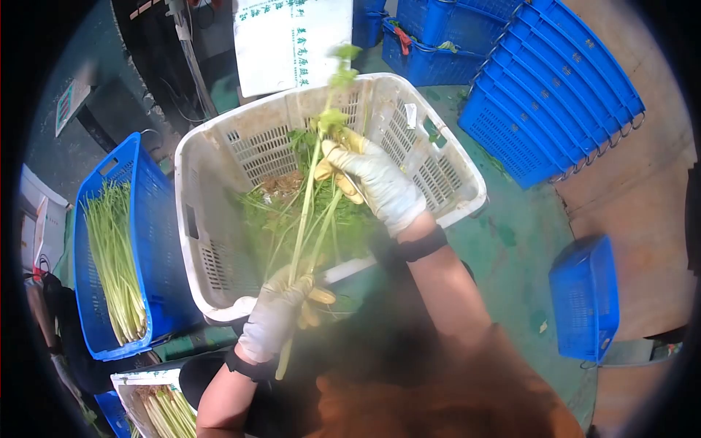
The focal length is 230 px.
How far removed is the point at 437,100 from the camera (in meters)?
1.08

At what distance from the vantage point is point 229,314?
32.2 centimetres

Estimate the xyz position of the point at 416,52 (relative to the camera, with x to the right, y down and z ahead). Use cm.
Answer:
(26.6, -84.0, 87.0)

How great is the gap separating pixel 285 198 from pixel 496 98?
0.98 meters

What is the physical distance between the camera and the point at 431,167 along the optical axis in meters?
0.63

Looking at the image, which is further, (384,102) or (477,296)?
(384,102)

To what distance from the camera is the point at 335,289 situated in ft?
2.32

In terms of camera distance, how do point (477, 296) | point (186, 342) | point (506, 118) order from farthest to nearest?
1. point (506, 118)
2. point (186, 342)
3. point (477, 296)

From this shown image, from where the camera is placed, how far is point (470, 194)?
50.6 cm

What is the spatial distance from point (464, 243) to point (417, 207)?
69.7cm

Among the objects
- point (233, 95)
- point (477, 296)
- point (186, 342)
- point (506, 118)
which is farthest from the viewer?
point (233, 95)

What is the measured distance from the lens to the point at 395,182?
0.24 metres

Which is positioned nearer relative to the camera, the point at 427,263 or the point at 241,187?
the point at 427,263

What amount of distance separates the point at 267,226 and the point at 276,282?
0.50 metres

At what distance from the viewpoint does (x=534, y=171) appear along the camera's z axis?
86.4 cm

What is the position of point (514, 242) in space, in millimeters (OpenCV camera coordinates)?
(700, 104, 865)

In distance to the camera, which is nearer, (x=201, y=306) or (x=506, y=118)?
(x=201, y=306)

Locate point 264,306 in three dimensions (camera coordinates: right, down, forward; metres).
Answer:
(-0.123, 0.107, 0.244)

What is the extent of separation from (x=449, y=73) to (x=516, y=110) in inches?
23.06

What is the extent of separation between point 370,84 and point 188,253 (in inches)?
25.02

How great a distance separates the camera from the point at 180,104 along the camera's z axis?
2.176ft

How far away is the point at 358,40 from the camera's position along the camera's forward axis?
975mm

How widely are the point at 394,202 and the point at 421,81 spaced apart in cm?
112.9
